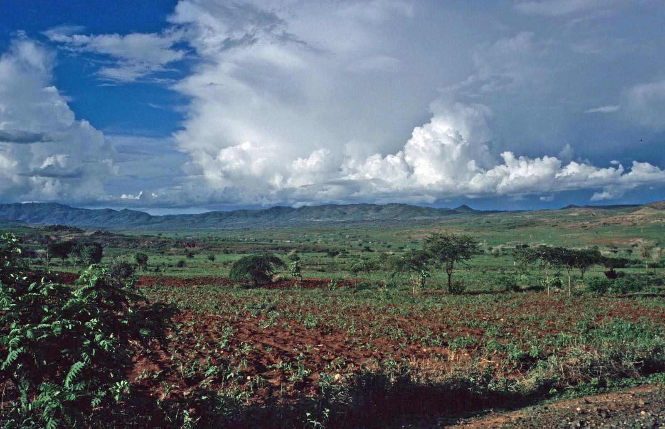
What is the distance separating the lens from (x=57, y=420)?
17.8ft

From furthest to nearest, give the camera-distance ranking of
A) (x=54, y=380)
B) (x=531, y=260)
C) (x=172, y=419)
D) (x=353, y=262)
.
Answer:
1. (x=353, y=262)
2. (x=531, y=260)
3. (x=172, y=419)
4. (x=54, y=380)

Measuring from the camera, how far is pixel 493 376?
11.0 metres

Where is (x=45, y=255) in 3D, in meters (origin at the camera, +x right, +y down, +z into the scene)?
(-47.19, 6.67, 64.94)

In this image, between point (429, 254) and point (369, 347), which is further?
point (429, 254)

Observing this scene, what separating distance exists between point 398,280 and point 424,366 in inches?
1298

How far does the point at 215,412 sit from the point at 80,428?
2267 millimetres

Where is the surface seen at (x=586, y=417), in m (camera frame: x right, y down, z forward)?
(4.91, 3.92, 7.64)

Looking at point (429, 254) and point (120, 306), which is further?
point (429, 254)

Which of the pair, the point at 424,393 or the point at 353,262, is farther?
the point at 353,262

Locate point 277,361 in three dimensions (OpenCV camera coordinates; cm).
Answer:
(-164, 436, 1166)

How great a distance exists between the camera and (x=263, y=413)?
24.8ft

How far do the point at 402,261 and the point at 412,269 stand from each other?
1.12 m

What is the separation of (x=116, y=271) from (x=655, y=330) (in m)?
39.5

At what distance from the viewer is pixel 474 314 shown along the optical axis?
2147 centimetres

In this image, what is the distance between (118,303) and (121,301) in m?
0.34

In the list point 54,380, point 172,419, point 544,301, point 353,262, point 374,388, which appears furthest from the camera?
point 353,262

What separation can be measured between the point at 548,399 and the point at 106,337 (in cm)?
960

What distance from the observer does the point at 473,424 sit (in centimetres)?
783

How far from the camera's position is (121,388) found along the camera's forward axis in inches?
276

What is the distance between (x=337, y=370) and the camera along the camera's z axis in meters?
11.1

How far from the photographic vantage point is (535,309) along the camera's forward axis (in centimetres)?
2348

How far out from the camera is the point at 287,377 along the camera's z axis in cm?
1038
